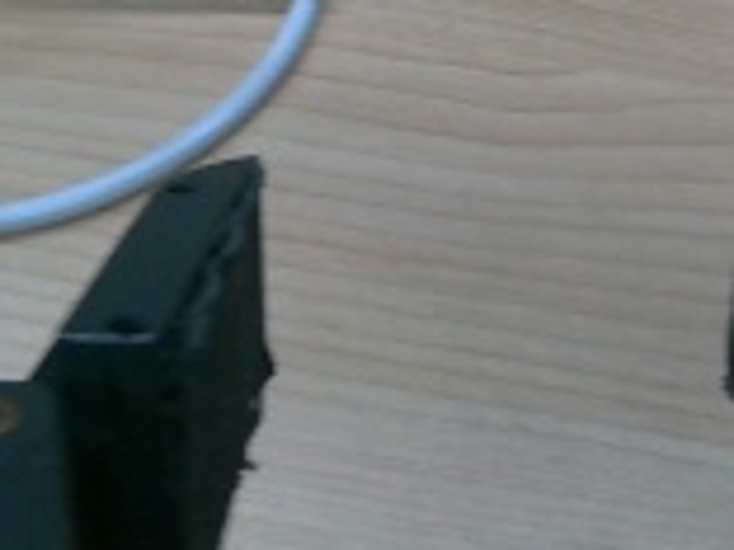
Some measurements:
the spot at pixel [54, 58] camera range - 21.9 centimetres
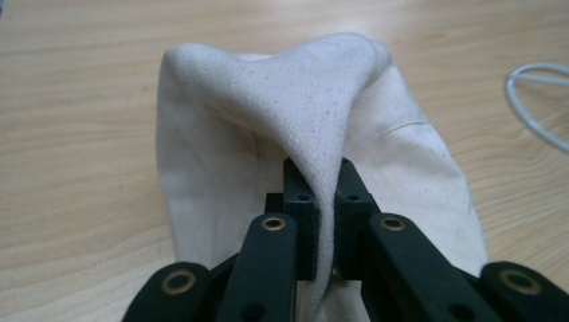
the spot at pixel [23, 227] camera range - 18.8 centimetres
